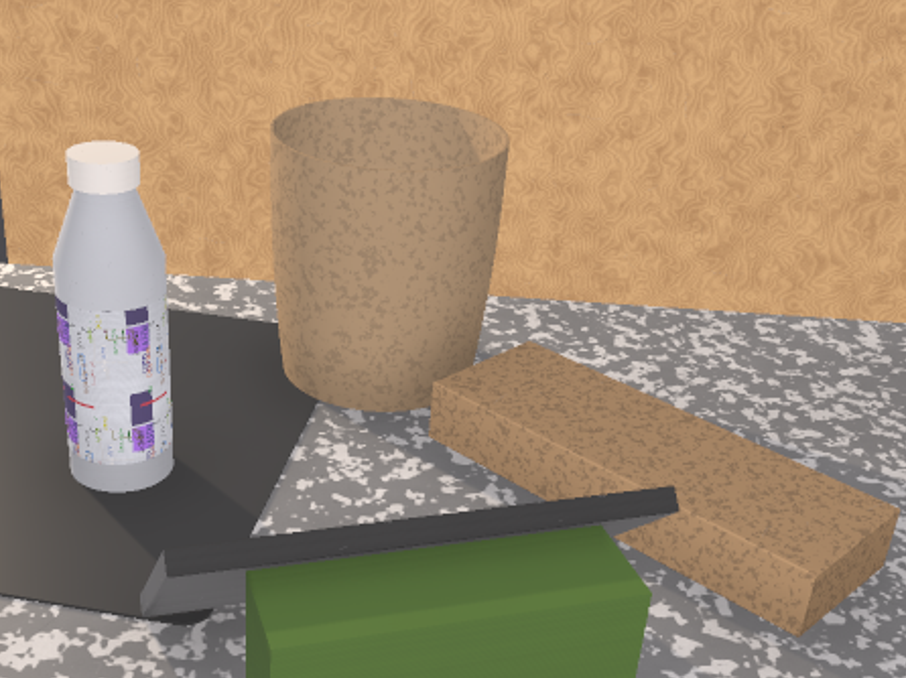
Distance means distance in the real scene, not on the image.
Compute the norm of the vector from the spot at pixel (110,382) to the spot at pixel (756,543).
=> Approx. 285 mm
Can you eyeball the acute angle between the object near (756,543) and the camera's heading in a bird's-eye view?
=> Approx. 50 degrees
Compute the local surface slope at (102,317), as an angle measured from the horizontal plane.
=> Approx. 90 degrees
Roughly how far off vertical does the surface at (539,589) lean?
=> Approx. 90 degrees
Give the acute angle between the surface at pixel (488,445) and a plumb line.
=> Approx. 0 degrees
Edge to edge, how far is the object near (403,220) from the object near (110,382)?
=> Approx. 83 mm
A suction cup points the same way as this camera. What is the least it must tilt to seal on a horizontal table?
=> Approx. 64 degrees
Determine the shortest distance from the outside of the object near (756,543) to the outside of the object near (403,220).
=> Approx. 16 mm
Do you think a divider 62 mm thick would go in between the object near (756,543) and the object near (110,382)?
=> Yes
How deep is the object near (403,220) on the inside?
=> Approx. 132 mm
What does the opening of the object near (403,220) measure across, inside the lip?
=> Approx. 119 mm
